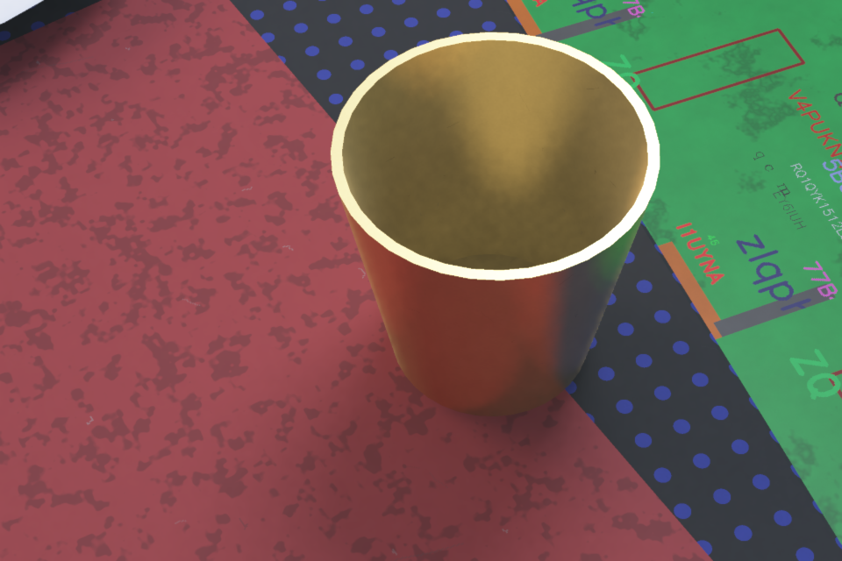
What is the Euclidean distance between the surface at <364, 258> and the cup at <494, 197>?
~2.8 in
camera to the cup at <494, 197> distance pls
~19.0 in
For this image, determine the depth of the surface at <495, 381>.
~17.5 in
How far is the surface at <338, 237> away from the surface at <517, 390>?
~3.6 in
the depth at the surface at <630, 73>?
~60.7 in
